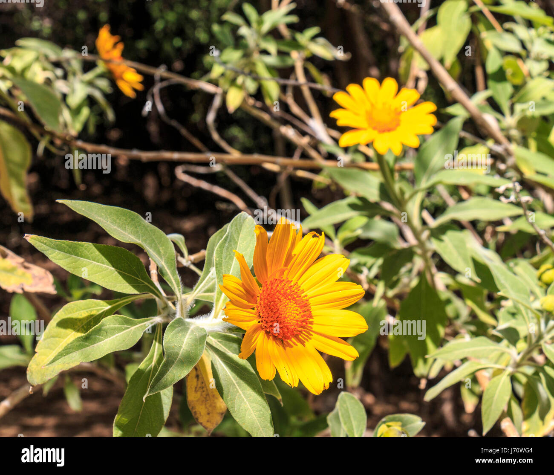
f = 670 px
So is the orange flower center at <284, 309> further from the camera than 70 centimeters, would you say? no
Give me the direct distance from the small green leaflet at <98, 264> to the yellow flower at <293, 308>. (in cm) 9.3 centimeters
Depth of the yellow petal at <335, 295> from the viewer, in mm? 317 millimeters
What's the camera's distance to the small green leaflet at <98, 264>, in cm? 31.0 centimeters
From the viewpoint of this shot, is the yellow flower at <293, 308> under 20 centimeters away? no
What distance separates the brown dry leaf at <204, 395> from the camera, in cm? 33.1 centimeters
